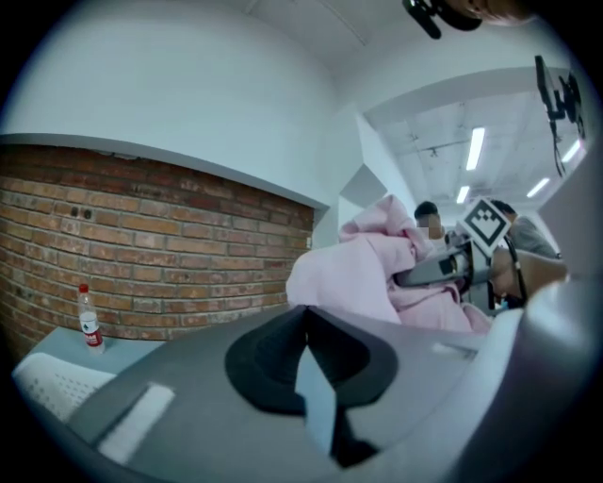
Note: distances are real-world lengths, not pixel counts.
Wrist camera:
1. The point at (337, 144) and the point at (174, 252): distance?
100.0 centimeters
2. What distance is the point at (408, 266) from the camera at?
15.8 centimeters
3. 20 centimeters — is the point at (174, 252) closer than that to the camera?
No
